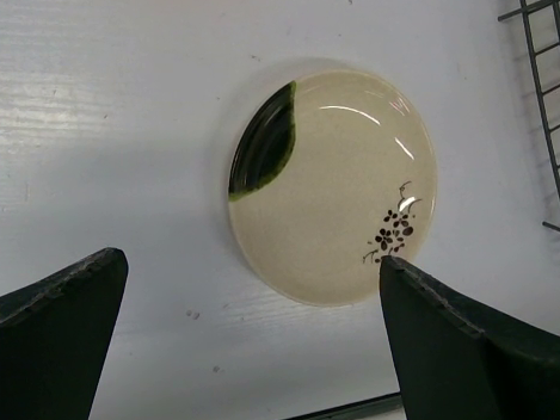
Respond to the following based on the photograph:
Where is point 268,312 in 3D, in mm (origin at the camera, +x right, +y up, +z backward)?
(-8, -66, -304)

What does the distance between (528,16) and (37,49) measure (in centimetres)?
34.9

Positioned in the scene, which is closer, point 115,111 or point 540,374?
point 540,374

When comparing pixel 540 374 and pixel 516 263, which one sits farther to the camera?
pixel 516 263

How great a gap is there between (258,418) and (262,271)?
0.104 meters

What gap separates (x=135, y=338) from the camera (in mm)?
271

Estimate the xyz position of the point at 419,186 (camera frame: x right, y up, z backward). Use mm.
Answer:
(97, 16, -330)

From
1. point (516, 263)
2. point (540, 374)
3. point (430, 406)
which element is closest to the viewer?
point (540, 374)

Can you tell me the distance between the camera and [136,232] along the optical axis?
0.265 metres

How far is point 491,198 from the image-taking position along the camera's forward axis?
1.224 feet

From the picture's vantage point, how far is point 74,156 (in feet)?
0.810

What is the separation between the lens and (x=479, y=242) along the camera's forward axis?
1.224 ft

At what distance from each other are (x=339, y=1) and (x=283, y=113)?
0.086m

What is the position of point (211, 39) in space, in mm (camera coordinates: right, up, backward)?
(-39, 98, -270)

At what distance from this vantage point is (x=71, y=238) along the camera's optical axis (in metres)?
0.251

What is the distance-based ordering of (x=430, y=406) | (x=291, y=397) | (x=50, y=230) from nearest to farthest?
(x=430, y=406) → (x=50, y=230) → (x=291, y=397)

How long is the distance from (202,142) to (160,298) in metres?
0.095

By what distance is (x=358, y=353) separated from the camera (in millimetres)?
338

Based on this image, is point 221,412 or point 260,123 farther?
point 221,412

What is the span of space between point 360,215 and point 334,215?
0.020m

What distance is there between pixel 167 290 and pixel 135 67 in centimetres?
12.8

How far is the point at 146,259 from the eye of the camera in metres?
0.269

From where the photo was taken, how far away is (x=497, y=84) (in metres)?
0.362
